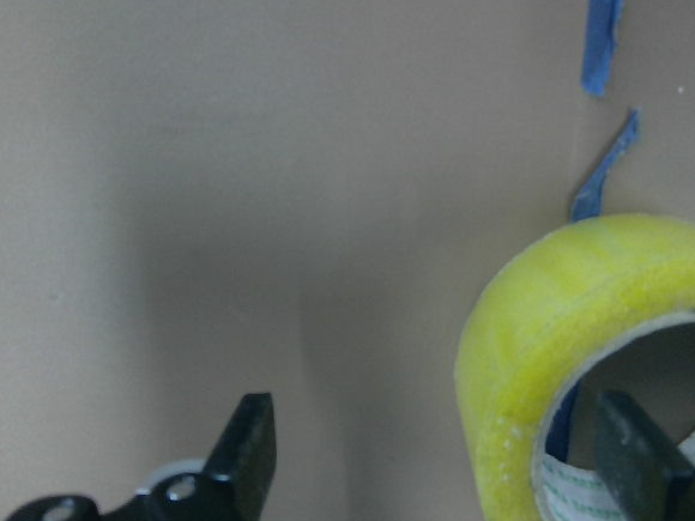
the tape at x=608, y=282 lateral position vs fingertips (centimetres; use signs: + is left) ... -4.1
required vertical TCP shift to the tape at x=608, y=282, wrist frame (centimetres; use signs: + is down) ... -4.1
